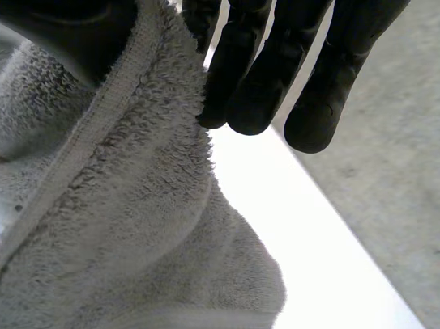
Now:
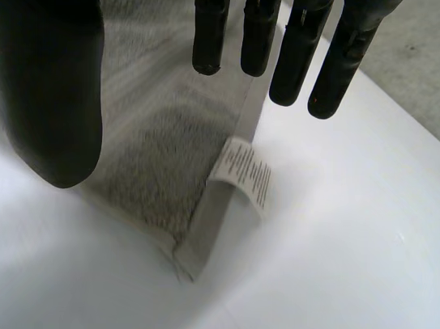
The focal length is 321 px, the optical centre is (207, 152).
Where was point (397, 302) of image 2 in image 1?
out of view
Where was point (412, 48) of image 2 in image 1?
[350, 169]
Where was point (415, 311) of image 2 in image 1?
out of view
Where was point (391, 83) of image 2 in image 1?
[333, 193]
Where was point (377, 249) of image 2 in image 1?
out of view
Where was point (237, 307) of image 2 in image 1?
out of view
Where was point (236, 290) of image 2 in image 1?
out of view
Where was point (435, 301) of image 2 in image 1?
out of view
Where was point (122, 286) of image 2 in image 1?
out of view
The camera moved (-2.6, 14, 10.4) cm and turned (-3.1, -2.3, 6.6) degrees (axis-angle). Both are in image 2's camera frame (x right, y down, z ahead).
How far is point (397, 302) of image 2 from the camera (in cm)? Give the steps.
In image 1: out of view, so can't triangulate
Depth ≈ 20.1 cm
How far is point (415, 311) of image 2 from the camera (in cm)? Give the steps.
In image 1: out of view, so can't triangulate
Depth ≈ 20.4 cm
